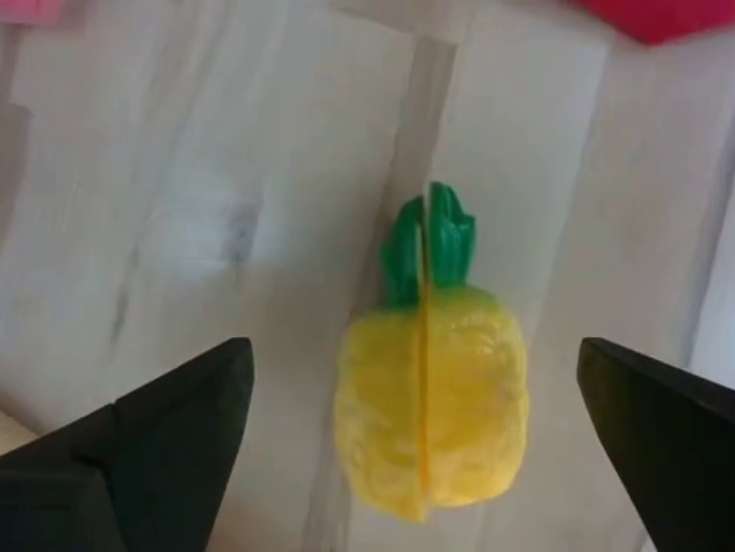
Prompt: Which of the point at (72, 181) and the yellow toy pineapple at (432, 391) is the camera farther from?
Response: point at (72, 181)

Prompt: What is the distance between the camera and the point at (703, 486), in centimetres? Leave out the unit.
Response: 7.3

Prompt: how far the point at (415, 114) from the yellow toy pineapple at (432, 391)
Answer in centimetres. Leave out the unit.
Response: 7.9

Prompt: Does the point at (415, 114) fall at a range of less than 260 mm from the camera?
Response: Yep

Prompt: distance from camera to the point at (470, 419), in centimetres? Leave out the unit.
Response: 11.1

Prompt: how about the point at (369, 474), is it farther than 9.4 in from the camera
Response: Nope

